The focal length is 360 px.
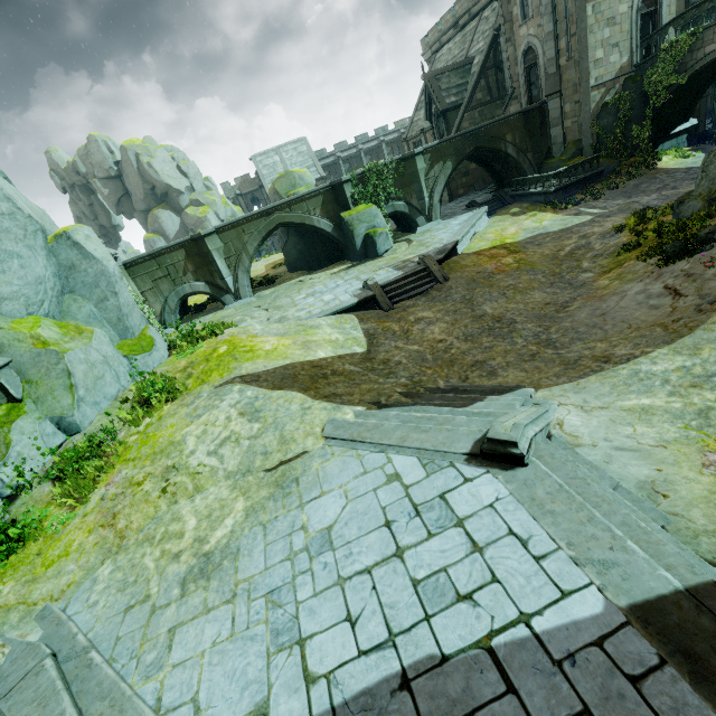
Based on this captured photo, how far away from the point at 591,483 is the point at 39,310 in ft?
50.2

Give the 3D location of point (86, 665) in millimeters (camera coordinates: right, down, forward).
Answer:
(-3810, 4313, 5027)

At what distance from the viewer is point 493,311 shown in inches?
506

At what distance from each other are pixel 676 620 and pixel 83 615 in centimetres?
815

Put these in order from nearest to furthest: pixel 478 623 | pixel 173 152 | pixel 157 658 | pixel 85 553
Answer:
pixel 478 623 → pixel 157 658 → pixel 85 553 → pixel 173 152

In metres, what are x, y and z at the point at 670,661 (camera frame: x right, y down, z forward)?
(2.82, 2.74, 3.23)

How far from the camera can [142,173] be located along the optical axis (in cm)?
4703

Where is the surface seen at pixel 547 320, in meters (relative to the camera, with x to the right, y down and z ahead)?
(6.22, -1.23, 11.75)

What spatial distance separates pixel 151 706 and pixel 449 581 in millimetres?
3933

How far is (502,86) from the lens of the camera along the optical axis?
102ft

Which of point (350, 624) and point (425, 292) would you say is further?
point (425, 292)

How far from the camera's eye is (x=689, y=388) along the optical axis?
6.60 m

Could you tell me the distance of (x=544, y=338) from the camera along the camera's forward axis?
1084 centimetres

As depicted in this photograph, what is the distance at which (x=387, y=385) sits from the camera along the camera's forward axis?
10.1 m

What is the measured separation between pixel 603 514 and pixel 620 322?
23.6 ft

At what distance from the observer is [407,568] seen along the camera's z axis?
478 cm

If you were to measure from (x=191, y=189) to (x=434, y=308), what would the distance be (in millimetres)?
48797

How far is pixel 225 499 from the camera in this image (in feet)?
23.7

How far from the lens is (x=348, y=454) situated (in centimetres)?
716

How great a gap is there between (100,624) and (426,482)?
18.4 ft

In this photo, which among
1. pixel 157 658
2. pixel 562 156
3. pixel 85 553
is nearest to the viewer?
pixel 157 658

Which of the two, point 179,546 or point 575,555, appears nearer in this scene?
point 575,555

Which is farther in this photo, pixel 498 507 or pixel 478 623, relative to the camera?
pixel 498 507
